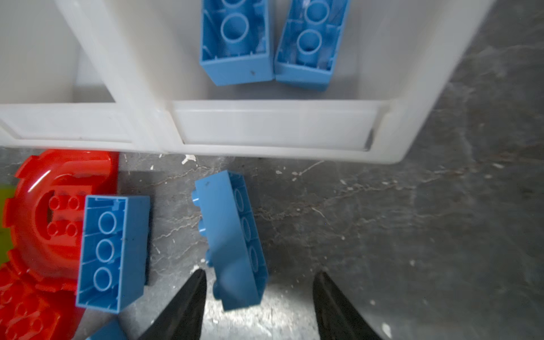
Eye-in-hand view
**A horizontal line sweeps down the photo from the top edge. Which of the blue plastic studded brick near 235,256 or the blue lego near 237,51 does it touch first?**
The blue lego.

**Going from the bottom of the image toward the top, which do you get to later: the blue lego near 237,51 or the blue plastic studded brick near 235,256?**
The blue lego.

